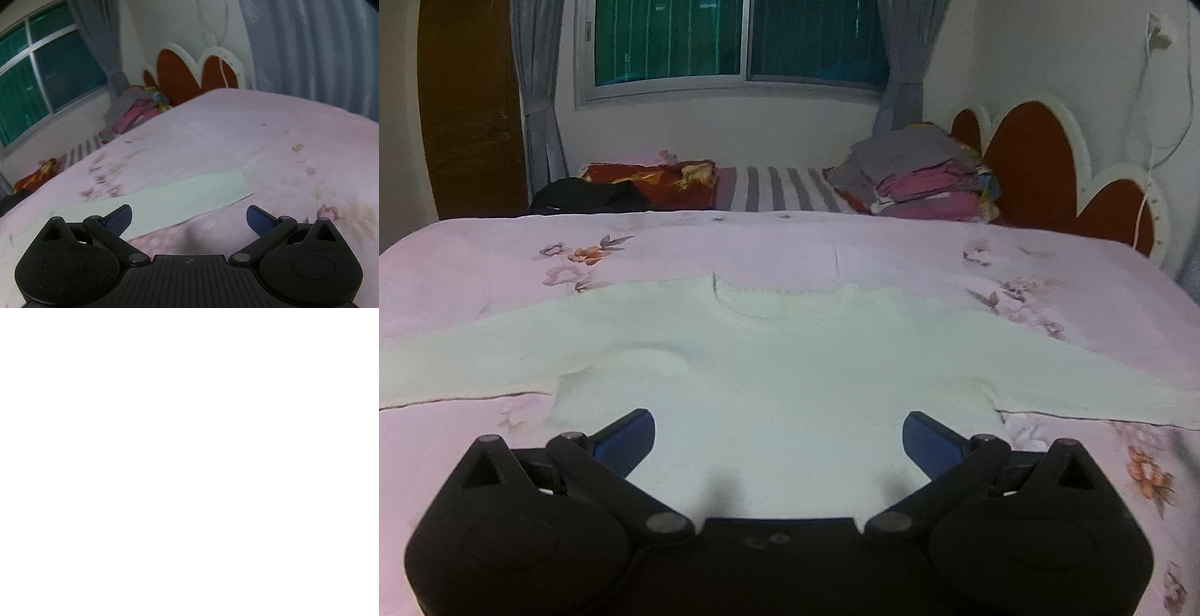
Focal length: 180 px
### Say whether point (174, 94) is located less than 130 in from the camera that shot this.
yes

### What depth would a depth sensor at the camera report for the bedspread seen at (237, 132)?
16.3 in

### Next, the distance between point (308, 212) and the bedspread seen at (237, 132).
10.5 in

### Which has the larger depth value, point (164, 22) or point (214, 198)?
point (164, 22)

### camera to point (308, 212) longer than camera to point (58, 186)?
no

